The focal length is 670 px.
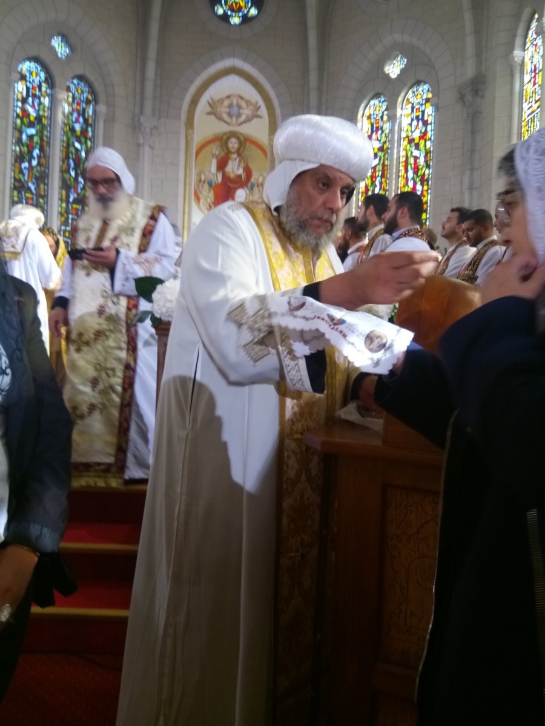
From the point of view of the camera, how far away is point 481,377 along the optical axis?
98cm

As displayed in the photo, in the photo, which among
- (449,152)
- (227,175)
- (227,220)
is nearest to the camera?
(227,220)

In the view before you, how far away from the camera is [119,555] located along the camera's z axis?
359cm

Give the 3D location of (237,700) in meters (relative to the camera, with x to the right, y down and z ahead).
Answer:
(-0.10, 0.96, 1.89)

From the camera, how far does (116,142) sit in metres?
14.2

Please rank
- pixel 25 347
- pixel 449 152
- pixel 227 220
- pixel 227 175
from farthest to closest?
pixel 227 175 > pixel 449 152 > pixel 227 220 > pixel 25 347

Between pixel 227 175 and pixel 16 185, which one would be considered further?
pixel 227 175

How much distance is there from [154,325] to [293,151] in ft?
6.34

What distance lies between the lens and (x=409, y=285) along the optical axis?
5.46 feet

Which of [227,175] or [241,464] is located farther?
[227,175]

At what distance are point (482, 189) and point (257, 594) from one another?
11015mm

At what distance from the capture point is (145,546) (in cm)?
211

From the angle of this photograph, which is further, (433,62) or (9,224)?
(433,62)

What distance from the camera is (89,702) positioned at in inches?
108

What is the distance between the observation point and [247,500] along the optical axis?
1.97m

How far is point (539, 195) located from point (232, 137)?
1653 centimetres

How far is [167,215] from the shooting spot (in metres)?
4.55

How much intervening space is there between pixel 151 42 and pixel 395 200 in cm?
1132

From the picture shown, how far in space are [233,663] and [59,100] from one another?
44.9ft

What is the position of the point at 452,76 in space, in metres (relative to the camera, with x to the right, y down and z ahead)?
(3.30, -5.27, 12.34)

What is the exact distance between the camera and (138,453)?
165 inches

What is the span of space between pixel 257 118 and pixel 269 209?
1514 centimetres

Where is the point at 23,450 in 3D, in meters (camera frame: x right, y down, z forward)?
(-0.63, 0.22, 1.69)
